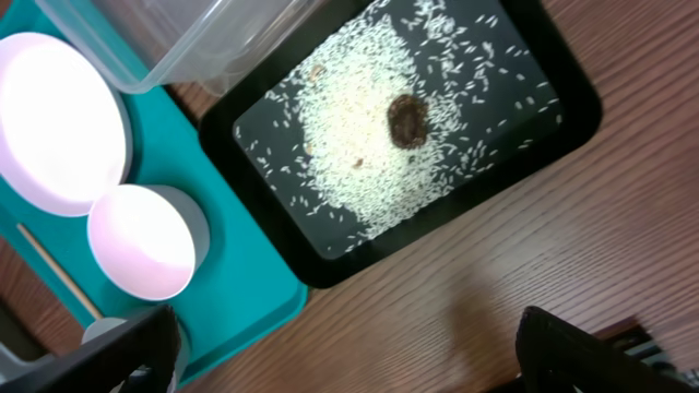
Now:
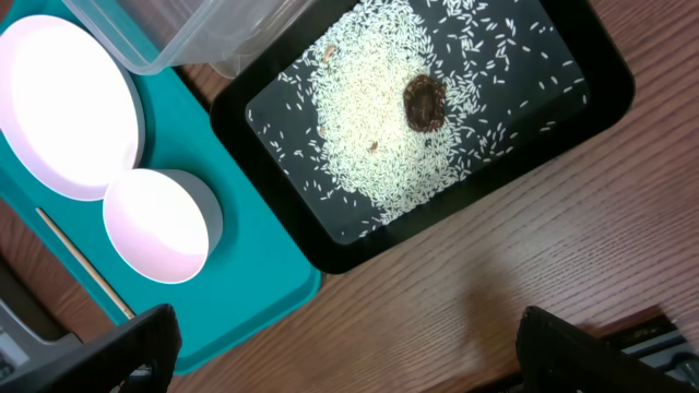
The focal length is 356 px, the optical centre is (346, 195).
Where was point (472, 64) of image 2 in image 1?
[452, 85]
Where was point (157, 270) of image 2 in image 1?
[142, 285]
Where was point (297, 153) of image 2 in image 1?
[284, 169]
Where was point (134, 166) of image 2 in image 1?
[121, 182]
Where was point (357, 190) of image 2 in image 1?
[343, 205]
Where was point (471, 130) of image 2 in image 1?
[453, 147]
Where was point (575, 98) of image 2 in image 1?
[549, 118]
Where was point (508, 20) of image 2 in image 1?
[486, 43]
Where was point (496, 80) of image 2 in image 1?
[476, 99]
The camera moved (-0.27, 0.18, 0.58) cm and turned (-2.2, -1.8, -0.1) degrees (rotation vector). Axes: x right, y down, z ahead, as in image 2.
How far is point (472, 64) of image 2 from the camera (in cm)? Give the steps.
In image 1: (452, 85)
Lens distortion: small
Corrected for the turn = (452, 85) rotated by (2.2, 1.8, 0.1) degrees = (466, 69)
Parallax in x = 466 - 472 = -6 px, too small to triangulate
Depth: about 27.3 cm
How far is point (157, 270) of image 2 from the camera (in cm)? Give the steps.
In image 1: (142, 285)
Lens distortion: small
Corrected for the turn = (142, 285) rotated by (2.2, 1.8, 0.1) degrees = (158, 269)
Parallax in x = 158 - 157 = 1 px, too small to triangulate
Depth: about 36.9 cm
